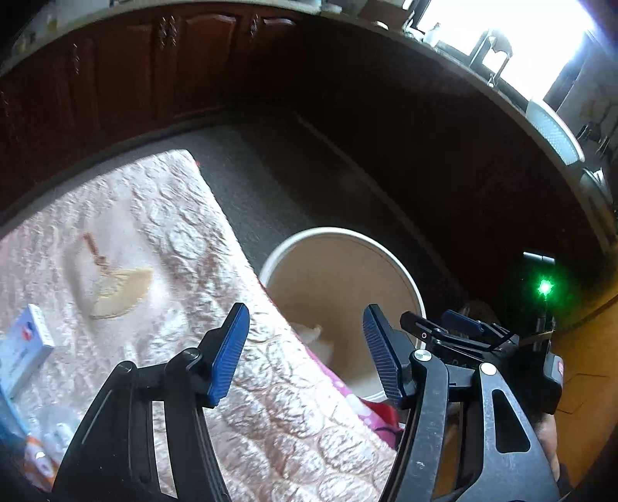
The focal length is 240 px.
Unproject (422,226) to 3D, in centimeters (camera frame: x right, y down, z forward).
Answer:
(56.2, -13.3, 104.5)

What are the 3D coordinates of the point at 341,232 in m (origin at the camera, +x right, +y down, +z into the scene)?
(0.057, -0.034, 0.370)

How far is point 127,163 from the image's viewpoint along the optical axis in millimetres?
863

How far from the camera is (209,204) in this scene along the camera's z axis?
0.727ft

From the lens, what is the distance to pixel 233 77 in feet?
3.157

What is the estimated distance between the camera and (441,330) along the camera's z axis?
16.0 cm

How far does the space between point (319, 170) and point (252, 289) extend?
3.607 feet

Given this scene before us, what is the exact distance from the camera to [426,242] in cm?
106.2

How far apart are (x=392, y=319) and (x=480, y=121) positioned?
80.8 cm

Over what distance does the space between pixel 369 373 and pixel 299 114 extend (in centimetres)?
146.3

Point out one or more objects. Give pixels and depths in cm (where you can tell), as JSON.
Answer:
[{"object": "quilted pink cloth", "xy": [162, 216], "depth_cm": 20.2}, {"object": "green indicator light", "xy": [544, 288]}, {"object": "bucket", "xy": [401, 270], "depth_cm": 38.2}]

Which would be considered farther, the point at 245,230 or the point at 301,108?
the point at 301,108

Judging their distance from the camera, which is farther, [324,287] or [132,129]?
[132,129]

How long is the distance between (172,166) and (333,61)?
117.4 centimetres

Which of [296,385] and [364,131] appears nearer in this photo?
[296,385]

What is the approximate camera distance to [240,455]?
0.371ft

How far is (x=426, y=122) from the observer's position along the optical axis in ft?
2.579

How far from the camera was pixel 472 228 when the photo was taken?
2.738 ft
